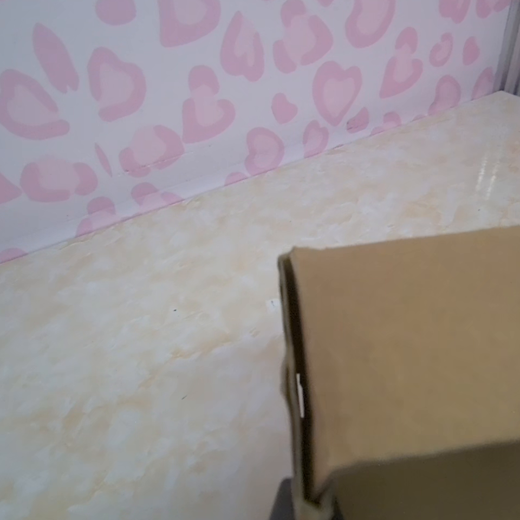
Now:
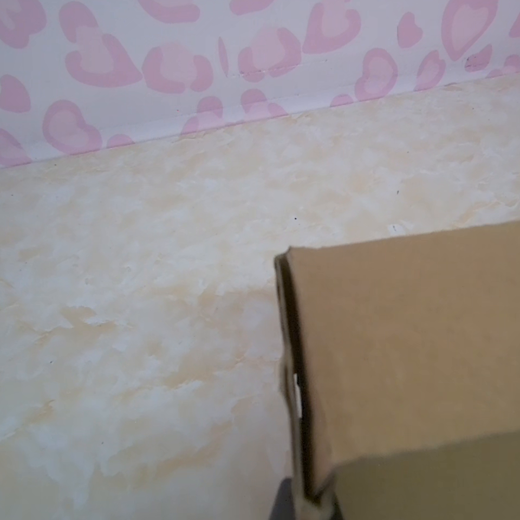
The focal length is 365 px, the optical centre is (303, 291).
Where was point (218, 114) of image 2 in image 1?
[111, 211]
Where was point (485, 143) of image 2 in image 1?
[364, 200]
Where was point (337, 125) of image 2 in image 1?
[225, 205]
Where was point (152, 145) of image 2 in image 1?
[39, 255]
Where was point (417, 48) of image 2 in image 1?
[296, 121]
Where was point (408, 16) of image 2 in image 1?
[279, 96]
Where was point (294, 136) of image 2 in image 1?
[182, 223]
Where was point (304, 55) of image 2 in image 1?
[186, 145]
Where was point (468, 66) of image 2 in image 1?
[350, 128]
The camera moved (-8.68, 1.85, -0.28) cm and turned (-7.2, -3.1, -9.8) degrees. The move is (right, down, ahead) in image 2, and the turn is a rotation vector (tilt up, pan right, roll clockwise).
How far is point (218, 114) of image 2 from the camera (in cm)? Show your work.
In image 1: (111, 211)
Lens distortion: small, but non-square pixels can throw off triangulation
Depth by eye ≈ 44.8 cm
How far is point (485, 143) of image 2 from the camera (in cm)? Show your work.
In image 1: (364, 200)
Lens distortion: small, but non-square pixels can throw off triangulation
Depth by eye ≈ 38.7 cm
